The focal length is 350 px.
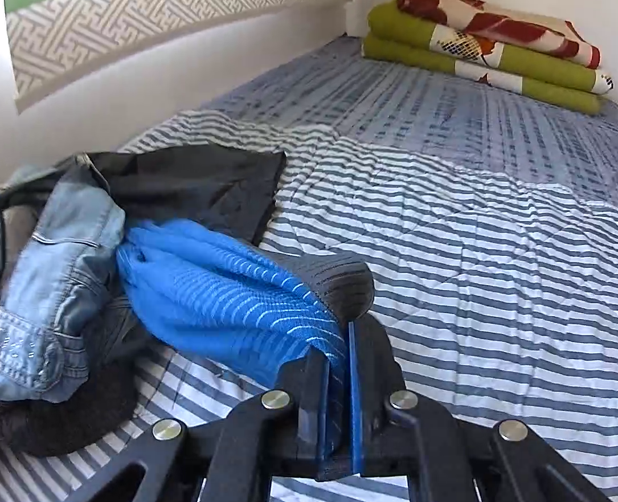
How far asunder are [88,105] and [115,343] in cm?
46.5

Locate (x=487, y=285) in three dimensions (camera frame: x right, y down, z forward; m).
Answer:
(0.202, 0.041, 0.362)

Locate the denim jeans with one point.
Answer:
(36, 278)

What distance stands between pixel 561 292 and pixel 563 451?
0.652 ft

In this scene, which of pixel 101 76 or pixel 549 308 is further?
pixel 101 76

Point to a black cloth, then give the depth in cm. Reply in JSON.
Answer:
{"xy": [201, 187], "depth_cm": 45.7}

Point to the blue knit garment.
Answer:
(224, 295)

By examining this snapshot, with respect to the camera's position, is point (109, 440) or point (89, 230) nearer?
point (109, 440)

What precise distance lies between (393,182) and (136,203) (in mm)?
377

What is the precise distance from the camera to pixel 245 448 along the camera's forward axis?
63 millimetres

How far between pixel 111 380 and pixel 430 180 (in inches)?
19.64

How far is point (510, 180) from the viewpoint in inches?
20.50

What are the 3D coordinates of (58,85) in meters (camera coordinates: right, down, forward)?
(-0.412, -0.258, 0.414)

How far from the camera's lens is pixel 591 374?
0.26 meters

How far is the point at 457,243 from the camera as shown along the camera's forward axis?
1.362 feet

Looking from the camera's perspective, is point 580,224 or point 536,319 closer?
point 536,319

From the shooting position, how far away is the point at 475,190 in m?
0.50

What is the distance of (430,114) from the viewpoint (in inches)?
29.47

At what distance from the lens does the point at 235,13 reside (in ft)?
2.41

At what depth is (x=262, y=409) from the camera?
0.253 ft
